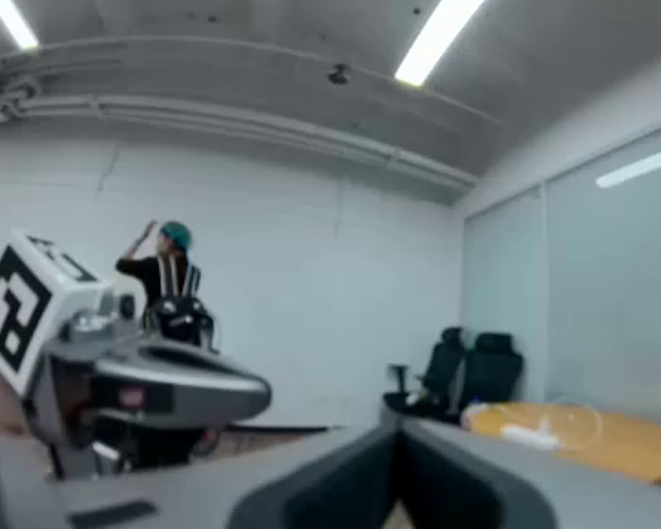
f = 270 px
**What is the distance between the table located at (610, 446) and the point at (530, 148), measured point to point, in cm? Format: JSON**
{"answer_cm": 224}

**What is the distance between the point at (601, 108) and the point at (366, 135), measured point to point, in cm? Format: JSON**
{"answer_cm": 216}

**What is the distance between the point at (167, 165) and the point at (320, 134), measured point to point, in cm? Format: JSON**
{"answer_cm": 160}

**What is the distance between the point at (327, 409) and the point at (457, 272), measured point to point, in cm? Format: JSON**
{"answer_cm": 194}

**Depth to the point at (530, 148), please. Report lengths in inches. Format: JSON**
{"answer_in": 73}

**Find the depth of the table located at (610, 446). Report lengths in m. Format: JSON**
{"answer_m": 0.54}

